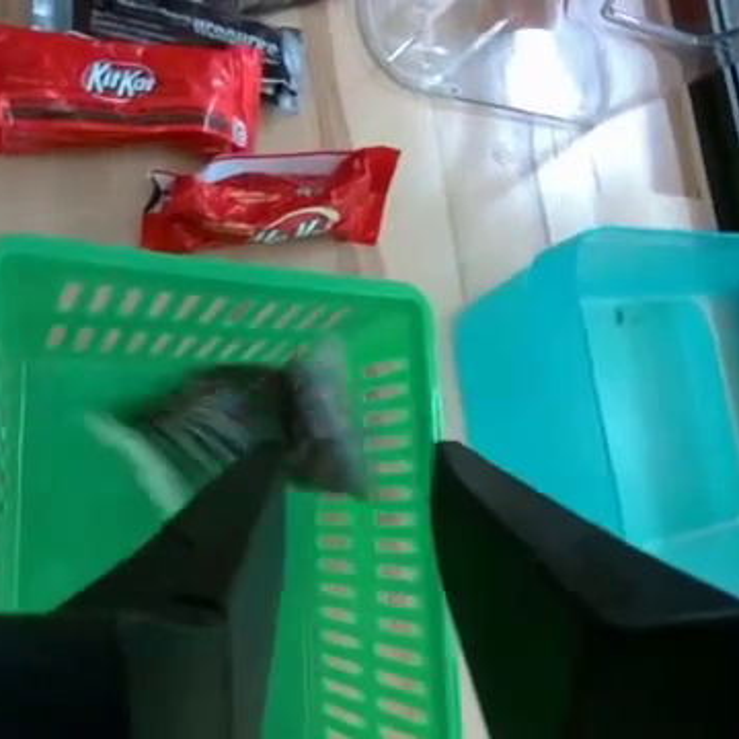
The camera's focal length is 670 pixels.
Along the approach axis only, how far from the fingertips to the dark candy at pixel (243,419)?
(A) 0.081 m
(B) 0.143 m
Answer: (A)
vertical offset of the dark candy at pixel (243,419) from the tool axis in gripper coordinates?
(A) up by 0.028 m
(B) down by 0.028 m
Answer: (B)
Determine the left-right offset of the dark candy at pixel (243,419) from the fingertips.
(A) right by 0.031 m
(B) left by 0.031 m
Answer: (B)
